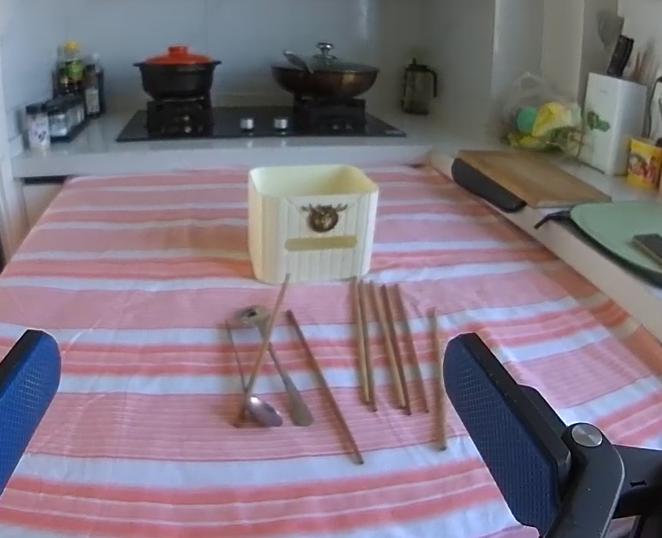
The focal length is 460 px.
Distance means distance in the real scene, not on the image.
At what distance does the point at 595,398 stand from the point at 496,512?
198 mm

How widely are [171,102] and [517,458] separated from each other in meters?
1.259

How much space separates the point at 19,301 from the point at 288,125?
878mm

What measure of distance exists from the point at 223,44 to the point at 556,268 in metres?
1.247

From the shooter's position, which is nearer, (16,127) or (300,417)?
(300,417)

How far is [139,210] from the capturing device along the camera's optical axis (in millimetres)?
775

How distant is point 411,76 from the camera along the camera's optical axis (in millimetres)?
1492

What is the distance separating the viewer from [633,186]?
979 millimetres

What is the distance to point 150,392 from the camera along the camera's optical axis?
0.409 meters

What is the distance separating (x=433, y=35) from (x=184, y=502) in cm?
155.8

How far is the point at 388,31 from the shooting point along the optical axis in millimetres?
1496

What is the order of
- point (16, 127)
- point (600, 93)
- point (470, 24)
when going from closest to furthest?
point (16, 127), point (600, 93), point (470, 24)

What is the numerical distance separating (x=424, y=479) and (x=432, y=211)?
0.602m

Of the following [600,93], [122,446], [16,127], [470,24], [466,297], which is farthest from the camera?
[470,24]

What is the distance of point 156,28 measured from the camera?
1281 mm

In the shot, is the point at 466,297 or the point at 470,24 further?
the point at 470,24

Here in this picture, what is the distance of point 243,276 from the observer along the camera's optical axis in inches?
24.33

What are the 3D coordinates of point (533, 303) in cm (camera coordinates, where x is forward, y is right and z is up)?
(60.4, 28.8, -5.6)

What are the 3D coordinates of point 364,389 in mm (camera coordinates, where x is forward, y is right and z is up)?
(449, 36, -120)

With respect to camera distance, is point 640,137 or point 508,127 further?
point 508,127

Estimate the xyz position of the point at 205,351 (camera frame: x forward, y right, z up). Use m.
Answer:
(0.477, -0.131, -0.091)

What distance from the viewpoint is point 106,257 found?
0.619 meters

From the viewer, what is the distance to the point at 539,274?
67.8 cm
